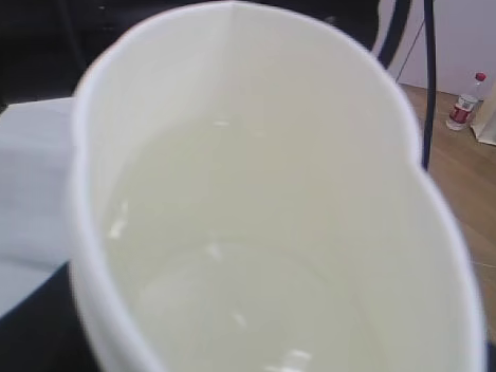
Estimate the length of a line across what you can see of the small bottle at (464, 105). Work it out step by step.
True size: about 24.0 cm
Edge pixels: (453, 129), (482, 72)
Size in pixels = sqrt((482 - 453)^2 + (129 - 72)^2) = 64 px
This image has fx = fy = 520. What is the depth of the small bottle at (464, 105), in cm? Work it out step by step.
Distance from the camera = focal length * true size / size in pixels = 520 * 24.0 / 64 = 195.0 cm
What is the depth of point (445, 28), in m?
2.063
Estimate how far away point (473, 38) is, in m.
2.075
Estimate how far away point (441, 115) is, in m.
2.108
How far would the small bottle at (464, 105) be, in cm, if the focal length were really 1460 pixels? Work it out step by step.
Distance from the camera = focal length * true size / size in pixels = 1460 * 24.0 / 64 = 547.5 cm
